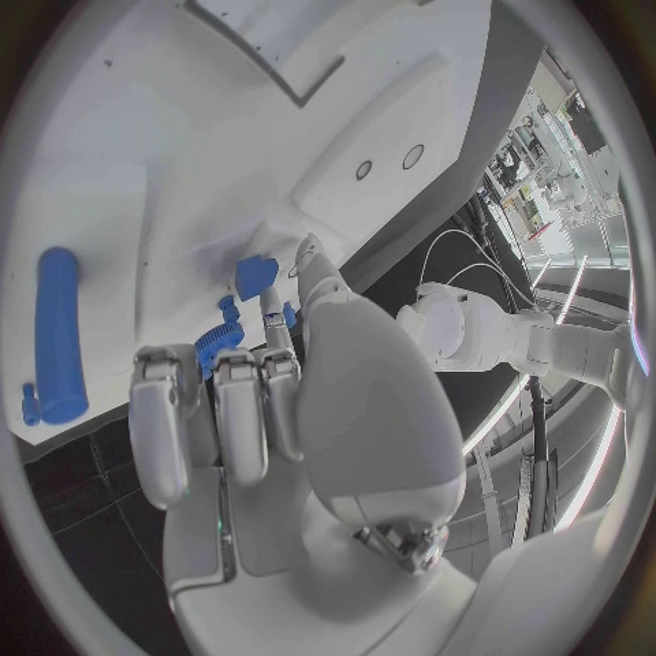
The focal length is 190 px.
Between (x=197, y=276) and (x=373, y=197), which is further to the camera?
(x=373, y=197)

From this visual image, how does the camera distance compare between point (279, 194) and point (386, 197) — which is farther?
point (386, 197)

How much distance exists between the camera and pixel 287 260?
0.140 meters

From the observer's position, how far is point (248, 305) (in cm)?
17.7

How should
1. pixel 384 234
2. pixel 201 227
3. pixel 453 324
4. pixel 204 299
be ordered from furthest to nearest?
pixel 384 234, pixel 453 324, pixel 204 299, pixel 201 227

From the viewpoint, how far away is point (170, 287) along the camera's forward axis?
86mm

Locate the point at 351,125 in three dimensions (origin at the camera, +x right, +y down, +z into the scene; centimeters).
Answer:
(1.5, -8.6, 7.3)

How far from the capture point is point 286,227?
11.2 cm

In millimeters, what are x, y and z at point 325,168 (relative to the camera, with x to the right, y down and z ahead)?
(2, -70, 86)

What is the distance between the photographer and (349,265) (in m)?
0.294

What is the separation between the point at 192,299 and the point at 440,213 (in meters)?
0.500

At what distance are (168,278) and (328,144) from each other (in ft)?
0.344

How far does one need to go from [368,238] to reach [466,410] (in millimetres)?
1195

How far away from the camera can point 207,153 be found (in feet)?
0.160

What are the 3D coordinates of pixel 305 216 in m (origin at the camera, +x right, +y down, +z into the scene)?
(-0.012, -0.063, 0.120)

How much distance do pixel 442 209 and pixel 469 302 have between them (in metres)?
0.222

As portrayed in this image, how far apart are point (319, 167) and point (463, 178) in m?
0.343

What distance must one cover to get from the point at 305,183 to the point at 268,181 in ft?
0.075

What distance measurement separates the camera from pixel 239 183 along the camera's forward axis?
70 mm

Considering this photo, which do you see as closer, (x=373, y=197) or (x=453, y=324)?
(x=373, y=197)

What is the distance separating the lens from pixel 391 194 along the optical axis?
148 millimetres

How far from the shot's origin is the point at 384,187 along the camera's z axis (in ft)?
0.425

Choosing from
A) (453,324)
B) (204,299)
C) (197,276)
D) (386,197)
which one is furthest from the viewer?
(453,324)
